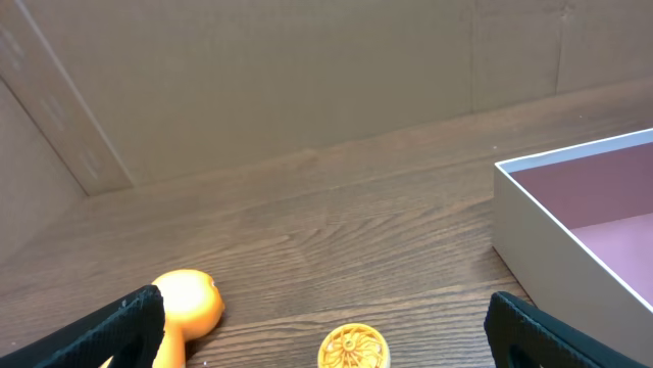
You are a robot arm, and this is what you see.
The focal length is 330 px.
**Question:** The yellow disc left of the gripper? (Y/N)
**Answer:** N

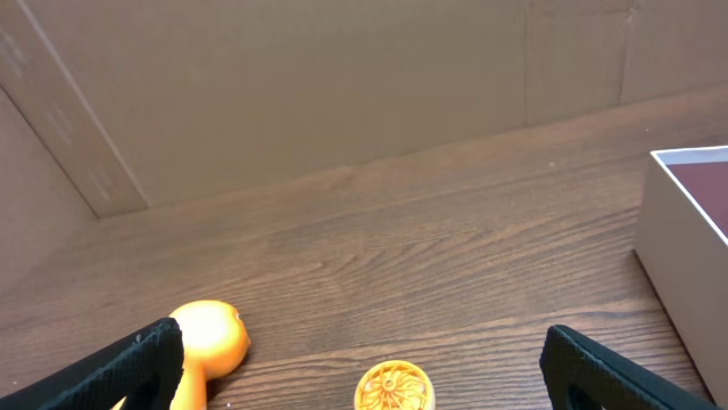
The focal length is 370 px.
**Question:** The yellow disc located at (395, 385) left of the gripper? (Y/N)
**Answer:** N

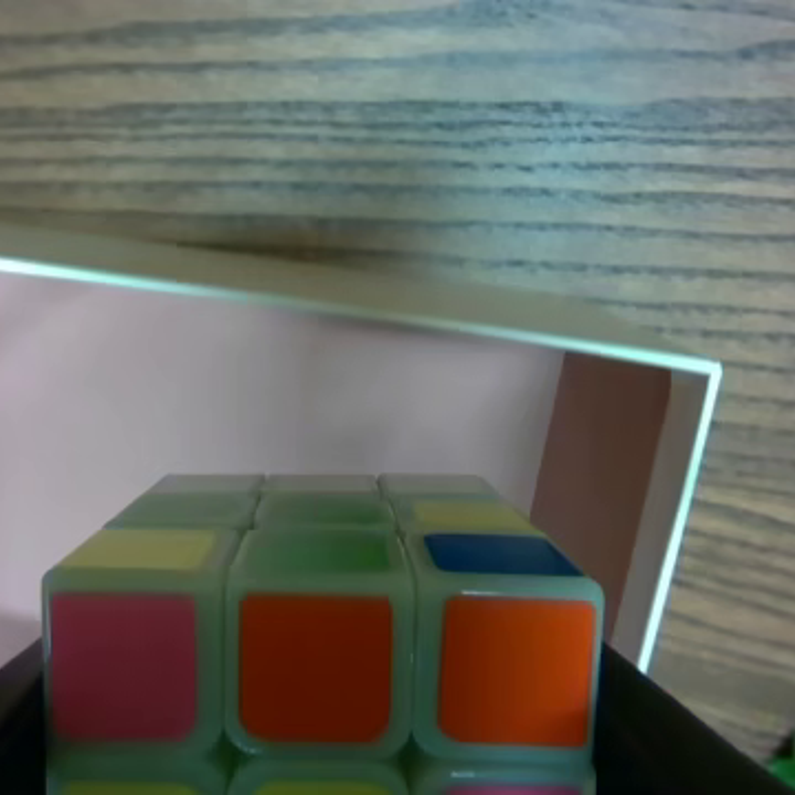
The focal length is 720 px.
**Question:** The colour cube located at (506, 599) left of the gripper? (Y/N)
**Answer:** N

